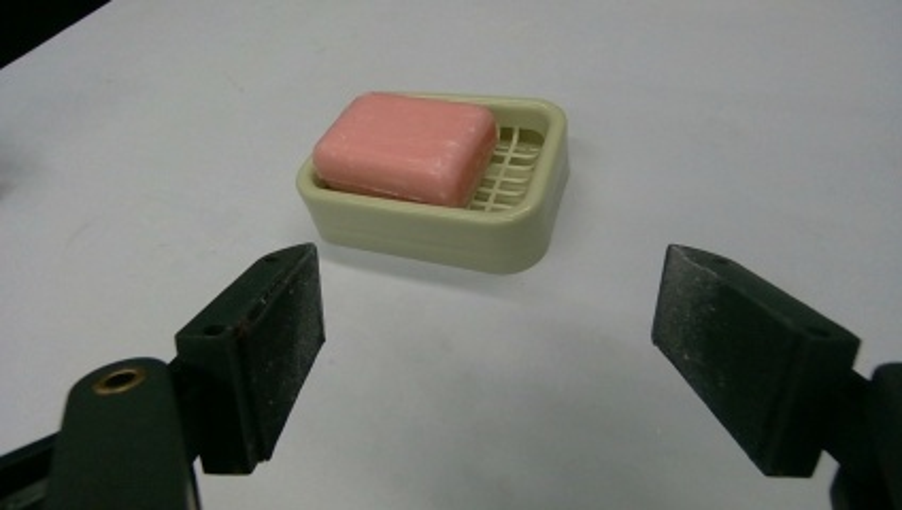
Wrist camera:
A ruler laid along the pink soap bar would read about 7.8 centimetres.
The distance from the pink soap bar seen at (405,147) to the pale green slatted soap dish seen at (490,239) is 5.6 centimetres.
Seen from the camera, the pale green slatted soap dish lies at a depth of 19.3 centimetres.
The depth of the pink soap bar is 20.4 centimetres.
